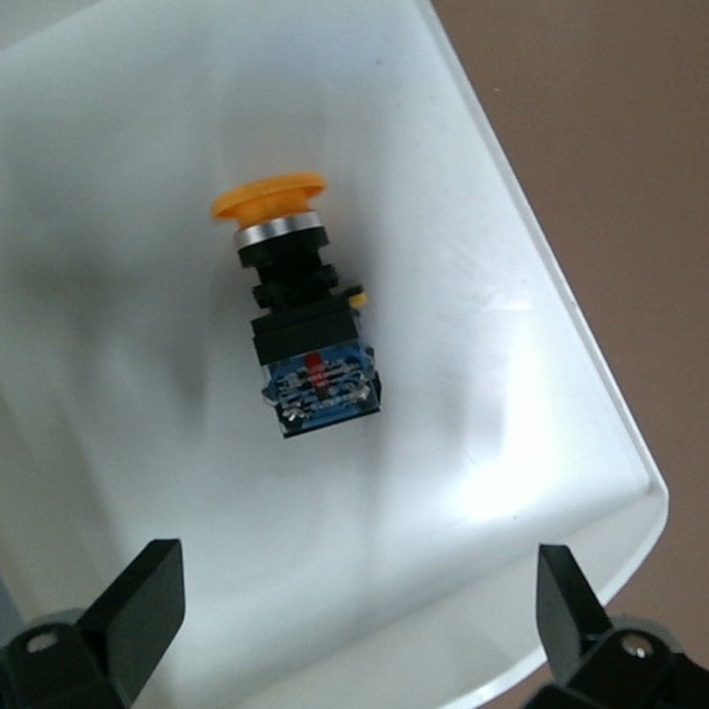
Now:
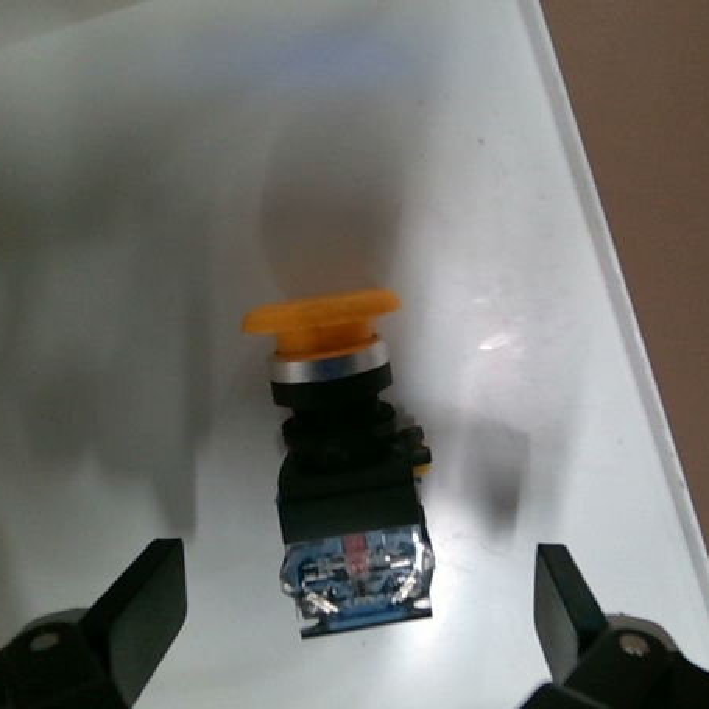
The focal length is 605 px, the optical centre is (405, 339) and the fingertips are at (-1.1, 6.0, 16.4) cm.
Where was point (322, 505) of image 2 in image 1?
[284, 332]
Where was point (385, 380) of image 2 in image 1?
[322, 240]
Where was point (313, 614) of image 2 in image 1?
[292, 421]
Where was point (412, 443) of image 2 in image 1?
[350, 287]
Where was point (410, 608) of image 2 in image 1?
[363, 406]
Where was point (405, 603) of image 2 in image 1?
[359, 403]
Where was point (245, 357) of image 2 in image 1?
[223, 249]
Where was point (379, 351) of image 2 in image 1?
[313, 217]
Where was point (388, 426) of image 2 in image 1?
[327, 272]
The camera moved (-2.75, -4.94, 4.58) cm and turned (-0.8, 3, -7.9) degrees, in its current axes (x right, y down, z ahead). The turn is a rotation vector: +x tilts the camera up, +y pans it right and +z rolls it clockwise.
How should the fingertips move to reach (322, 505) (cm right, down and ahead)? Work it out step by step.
Match in image 1: (284, 332)
Lens distortion: small
Corrected for the turn = (284, 332) rotated by (0.8, -3, 7.9) degrees = (253, 304)
Disparity in y = 304 − 505 = -201 px
Pixels from centre = 304 − 339 = -35 px
Depth = (focal length × move down − pixels from centre × move ahead) ÷ disparity = (605 × (-4.94) − (-35) × 4.58) ÷ (-201) = (-2988.7 − (-160.3)) ÷ (-201) = -2828.4 ÷ (-201) = 14.1 cm
Right of the camera = (x − centre x) × depth ÷ focal length = (322 − 405) × 14.1 ÷ 605 = -1.9 cm
Down from the camera = (y − centre y) × depth ÷ focal length = (505 − 339) × 14.1 ÷ 605 = 3.9 cm
From the fingertips = (right, down, depth) − fingertips = (-1.9, 3.9, 14.1) − (-1.1, 6.0, 16.4) = (-0.8, -2.1, -2.3) cm
Would closing now pinch that exact spot? no
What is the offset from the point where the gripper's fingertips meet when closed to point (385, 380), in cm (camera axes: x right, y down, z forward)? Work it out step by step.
Match in image 1: (322, 240)
Lens distortion: small
Corrected for the turn = (322, 240) rotated by (0.8, -3, 7.9) degrees = (305, 218)
Disparity in y = 218 − 380 = -162 px
Pixels from centre = 218 − 339 = -121 px
Depth = (focal length × move down − pixels from centre × move ahead) ÷ disparity = (605 × (-4.94) − (-121) × 4.58) ÷ (-162) = (-2988.7 − (-554.18)) ÷ (-162) = -2434.52 ÷ (-162) = 15.0 cm
Right of the camera = (x − centre x) × depth ÷ focal length = (385 − 405) × 15.0 ÷ 605 = -0.5 cm
Down from the camera = (y − centre y) × depth ÷ focal length = (380 − 339) × 15.0 ÷ 605 = 1.0 cm
From the fingertips = (right, down, depth) − fingertips = (-0.5, 1.0, 15.0) − (-1.1, 6.0, 16.4) = (0.6, -5.0, -1.4) cm
Would closing now pinch that exact spot? no
